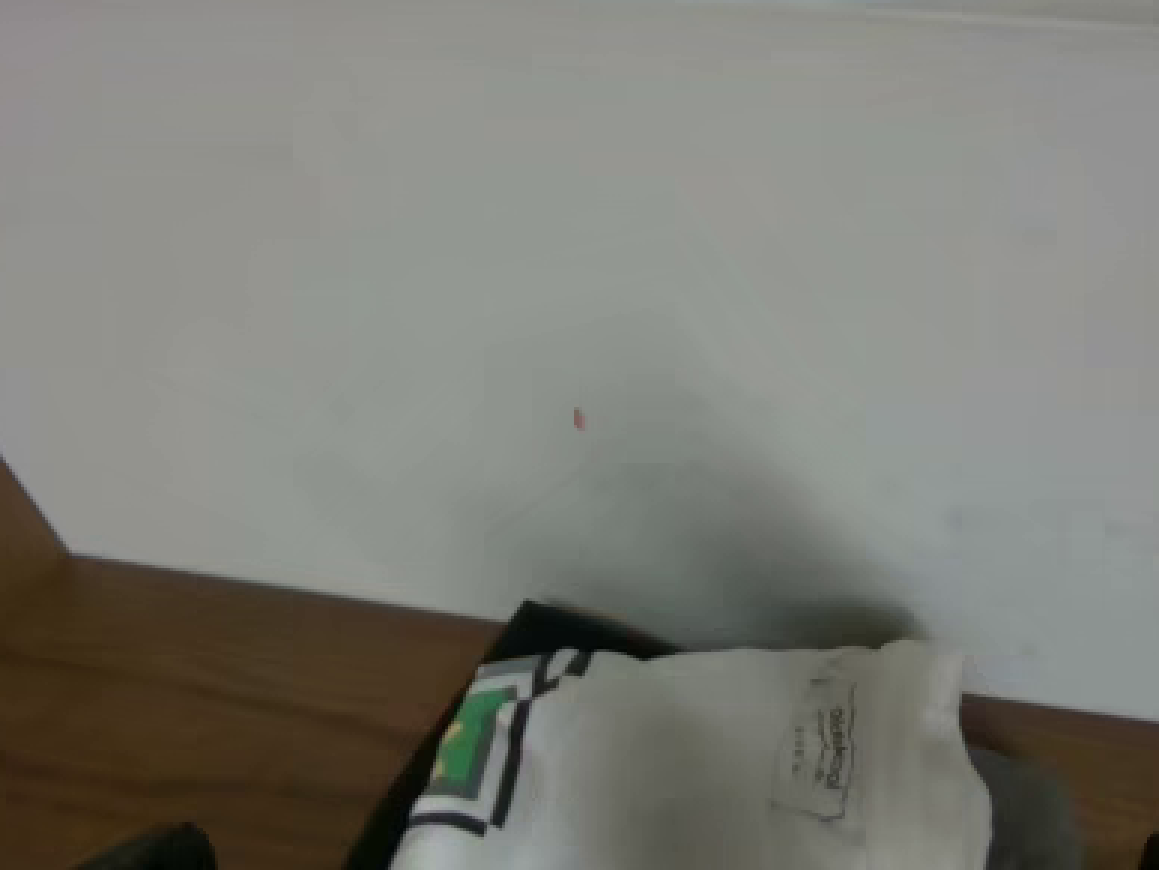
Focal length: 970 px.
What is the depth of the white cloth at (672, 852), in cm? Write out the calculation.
True size ≈ 21.4 cm
Edges: (398, 852), (984, 852)
Size in the image = 984 − 398 = 586 px
Depth = focal length × true size / size in the image = 970 × 21.4 / 586 = 35.4 cm
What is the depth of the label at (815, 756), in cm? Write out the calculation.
True size ≈ 5.5 cm
Edges: (805, 811), (832, 676)
Size in the image = √((832 − 805)² + (811 − 676)²) = 138 px
Depth = focal length × true size / size in the image = 970 × 5.5 / 138 = 38.7 cm
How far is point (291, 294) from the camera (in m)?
0.415
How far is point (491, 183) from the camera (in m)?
0.358
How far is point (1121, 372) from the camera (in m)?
0.369
